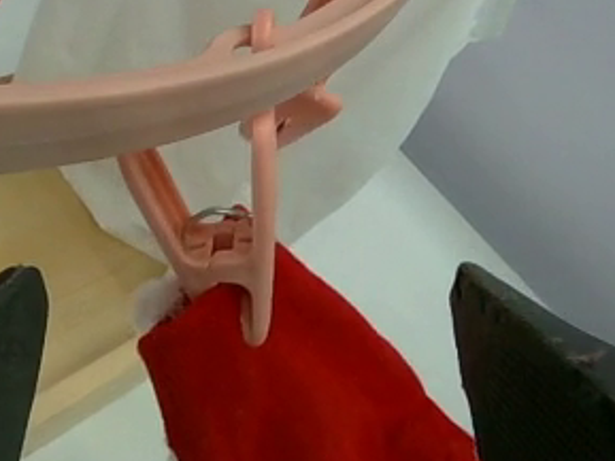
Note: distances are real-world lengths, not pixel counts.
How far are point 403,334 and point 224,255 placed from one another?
0.537 metres

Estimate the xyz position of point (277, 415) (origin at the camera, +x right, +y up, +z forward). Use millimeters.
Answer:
(-7, -40, 183)

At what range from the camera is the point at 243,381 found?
0.177 meters

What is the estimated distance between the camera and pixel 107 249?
1.971ft

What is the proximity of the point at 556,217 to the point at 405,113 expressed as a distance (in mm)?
416

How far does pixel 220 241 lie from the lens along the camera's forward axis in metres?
0.167

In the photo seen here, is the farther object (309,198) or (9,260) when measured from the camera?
(9,260)

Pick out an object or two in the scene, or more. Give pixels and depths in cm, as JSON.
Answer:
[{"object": "clip", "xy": [245, 253], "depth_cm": 16.6}]

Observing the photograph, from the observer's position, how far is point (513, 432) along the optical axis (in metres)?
0.118

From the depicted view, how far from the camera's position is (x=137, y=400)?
1.796ft

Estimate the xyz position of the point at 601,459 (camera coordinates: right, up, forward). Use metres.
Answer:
(0.030, -0.023, 0.090)

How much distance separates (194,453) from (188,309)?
0.105 feet

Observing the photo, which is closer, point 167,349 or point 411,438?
point 167,349

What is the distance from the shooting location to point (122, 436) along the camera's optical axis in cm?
52.8

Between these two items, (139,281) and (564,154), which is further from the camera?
(564,154)

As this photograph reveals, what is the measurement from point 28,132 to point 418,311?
0.621 m

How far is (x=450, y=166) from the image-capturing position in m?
0.860

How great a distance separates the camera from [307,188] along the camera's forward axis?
49.6 centimetres
